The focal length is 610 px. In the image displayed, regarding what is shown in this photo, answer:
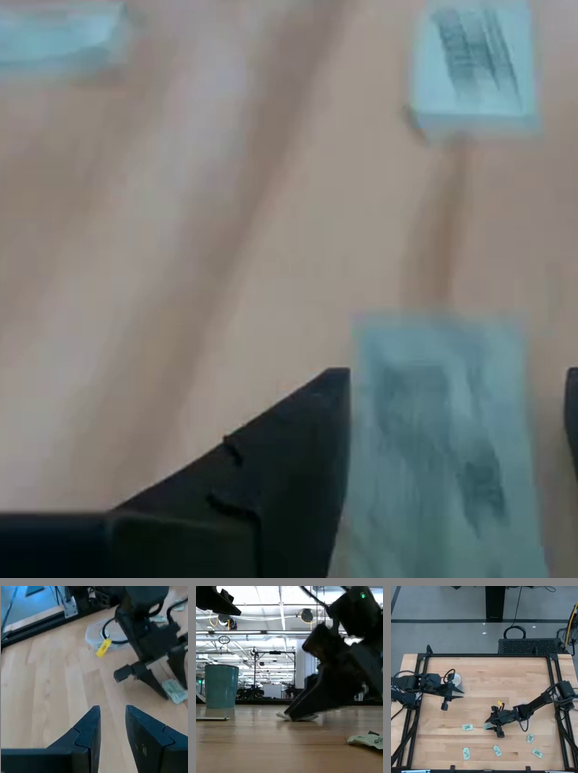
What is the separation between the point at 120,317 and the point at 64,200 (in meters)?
0.046

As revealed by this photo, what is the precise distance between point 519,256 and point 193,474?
8.9 centimetres

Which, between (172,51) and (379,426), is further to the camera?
(172,51)

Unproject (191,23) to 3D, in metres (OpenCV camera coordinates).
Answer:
(-0.032, -0.090, 0.212)

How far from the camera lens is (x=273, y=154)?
6.46 inches

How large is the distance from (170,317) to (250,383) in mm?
26

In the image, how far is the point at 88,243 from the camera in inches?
6.23

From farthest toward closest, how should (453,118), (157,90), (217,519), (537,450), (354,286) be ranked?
(157,90)
(453,118)
(354,286)
(537,450)
(217,519)

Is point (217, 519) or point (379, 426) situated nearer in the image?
point (217, 519)

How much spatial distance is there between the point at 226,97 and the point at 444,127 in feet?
0.218

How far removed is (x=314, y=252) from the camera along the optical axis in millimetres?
141

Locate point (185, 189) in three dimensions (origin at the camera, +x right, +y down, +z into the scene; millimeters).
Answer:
(-26, -26, 163)

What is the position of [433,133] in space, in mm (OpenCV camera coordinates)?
(39, -42, 157)

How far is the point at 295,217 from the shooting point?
0.149 metres

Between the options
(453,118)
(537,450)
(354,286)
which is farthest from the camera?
(453,118)

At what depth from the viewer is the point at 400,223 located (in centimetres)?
14.1

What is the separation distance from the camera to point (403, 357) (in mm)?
119

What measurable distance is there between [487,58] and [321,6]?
64 millimetres

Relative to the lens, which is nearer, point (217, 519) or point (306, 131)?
point (217, 519)

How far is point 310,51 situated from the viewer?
0.189 m

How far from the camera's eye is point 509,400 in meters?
0.109

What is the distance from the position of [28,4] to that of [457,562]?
9.50 inches

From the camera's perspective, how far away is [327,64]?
18.4 centimetres
